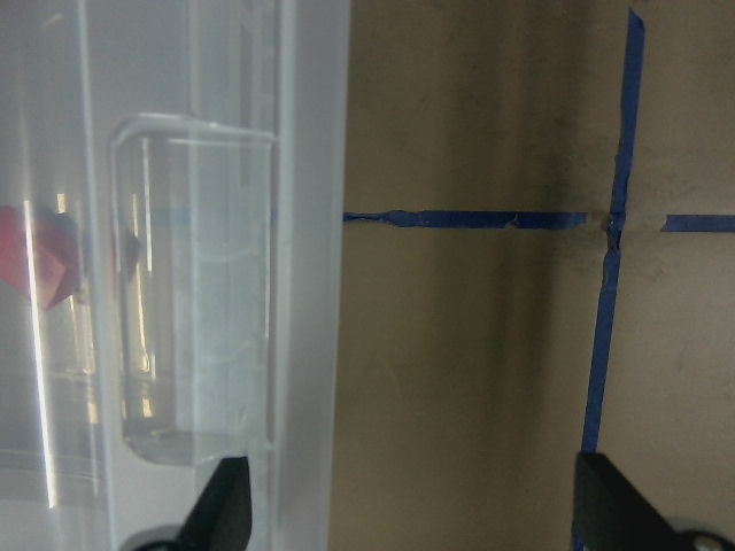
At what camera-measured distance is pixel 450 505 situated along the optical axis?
0.350 metres

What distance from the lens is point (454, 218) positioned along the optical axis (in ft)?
1.018

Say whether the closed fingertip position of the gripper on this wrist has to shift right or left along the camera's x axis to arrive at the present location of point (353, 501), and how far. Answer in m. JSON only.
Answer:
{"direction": "left", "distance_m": 0.025}

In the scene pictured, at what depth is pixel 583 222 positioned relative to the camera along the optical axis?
31.0cm

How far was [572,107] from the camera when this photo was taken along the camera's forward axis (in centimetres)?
29.7

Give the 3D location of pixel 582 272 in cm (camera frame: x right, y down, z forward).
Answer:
(12.4, 0.0, 31.7)

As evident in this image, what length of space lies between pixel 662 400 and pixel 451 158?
20.2 centimetres

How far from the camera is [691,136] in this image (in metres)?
0.300

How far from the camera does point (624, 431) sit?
0.338m

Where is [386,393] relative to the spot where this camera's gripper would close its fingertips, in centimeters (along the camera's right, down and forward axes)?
(-0.3, 1.6, 17.4)

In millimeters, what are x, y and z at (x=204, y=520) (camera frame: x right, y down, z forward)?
(-36, 53, 113)

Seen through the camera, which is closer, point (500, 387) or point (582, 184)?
point (582, 184)

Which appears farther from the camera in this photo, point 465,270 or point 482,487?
point 482,487

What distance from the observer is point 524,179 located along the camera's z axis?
0.305 metres

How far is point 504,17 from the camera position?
0.941 ft

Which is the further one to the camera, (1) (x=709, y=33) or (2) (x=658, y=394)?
(2) (x=658, y=394)

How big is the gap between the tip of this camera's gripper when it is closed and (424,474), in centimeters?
20.0

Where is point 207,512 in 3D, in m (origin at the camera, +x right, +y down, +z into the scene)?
(-0.037, 0.053, 0.116)

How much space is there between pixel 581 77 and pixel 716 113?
8.0 cm

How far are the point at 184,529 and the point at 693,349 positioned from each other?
12.59 inches

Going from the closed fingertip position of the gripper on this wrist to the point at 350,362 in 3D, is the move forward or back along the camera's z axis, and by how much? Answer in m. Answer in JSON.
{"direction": "forward", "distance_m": 0.170}

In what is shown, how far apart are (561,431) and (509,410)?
0.037m

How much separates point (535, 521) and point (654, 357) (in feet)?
0.437

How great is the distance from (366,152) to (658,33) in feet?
0.562

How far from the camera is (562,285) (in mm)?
318
